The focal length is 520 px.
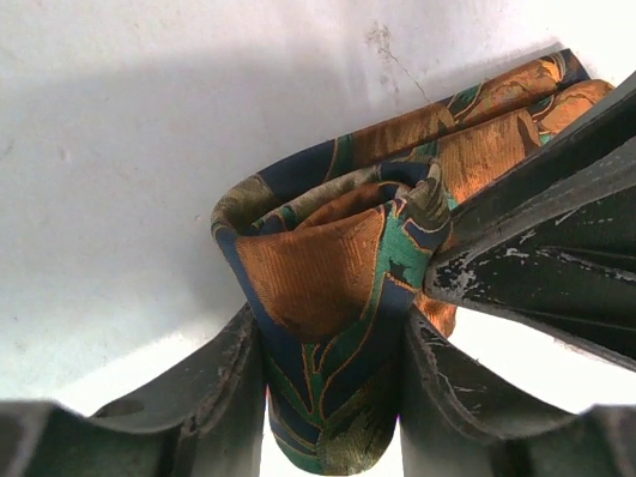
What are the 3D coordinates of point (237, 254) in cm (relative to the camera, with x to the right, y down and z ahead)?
(-1.7, 0.3, 10.8)

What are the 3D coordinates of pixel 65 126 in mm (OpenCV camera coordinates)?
(-61, -27, 128)

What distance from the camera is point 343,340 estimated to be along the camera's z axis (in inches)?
4.29

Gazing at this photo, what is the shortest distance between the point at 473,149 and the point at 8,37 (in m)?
0.143

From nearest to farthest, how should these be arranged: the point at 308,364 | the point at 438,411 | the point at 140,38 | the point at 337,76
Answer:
the point at 438,411 → the point at 308,364 → the point at 140,38 → the point at 337,76

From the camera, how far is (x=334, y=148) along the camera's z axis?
163 millimetres

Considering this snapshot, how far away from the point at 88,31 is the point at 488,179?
137 millimetres

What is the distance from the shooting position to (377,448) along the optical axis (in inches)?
4.83

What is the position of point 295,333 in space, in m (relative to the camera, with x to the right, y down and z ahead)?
(-0.005, 0.020, 0.109)

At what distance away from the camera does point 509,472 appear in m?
0.052

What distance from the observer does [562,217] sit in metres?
0.117

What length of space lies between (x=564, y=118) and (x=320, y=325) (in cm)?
15.6

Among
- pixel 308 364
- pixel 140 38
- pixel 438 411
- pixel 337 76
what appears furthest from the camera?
pixel 337 76

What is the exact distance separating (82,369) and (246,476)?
6.4 cm

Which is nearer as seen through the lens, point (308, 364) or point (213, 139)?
point (308, 364)

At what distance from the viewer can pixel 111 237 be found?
0.139 m

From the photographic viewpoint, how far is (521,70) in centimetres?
20.3

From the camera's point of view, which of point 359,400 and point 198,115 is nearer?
point 359,400

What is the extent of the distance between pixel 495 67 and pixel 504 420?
6.72 inches

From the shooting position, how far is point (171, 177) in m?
0.144

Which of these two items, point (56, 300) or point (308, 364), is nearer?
point (308, 364)

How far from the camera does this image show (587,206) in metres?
0.114

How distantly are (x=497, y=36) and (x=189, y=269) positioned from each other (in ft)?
0.481
